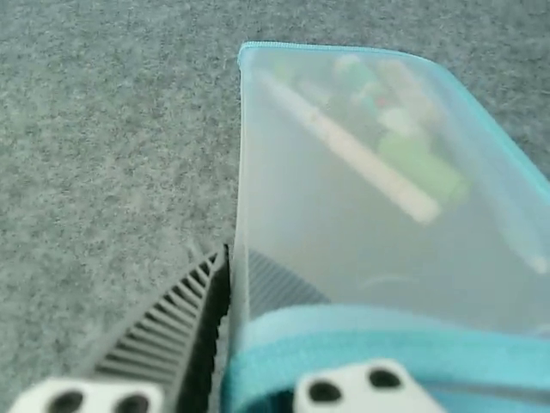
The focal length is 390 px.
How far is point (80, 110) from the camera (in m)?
0.243
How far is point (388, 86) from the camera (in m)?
0.209
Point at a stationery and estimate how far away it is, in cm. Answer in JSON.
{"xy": [378, 164], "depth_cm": 18.3}
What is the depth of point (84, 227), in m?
0.210
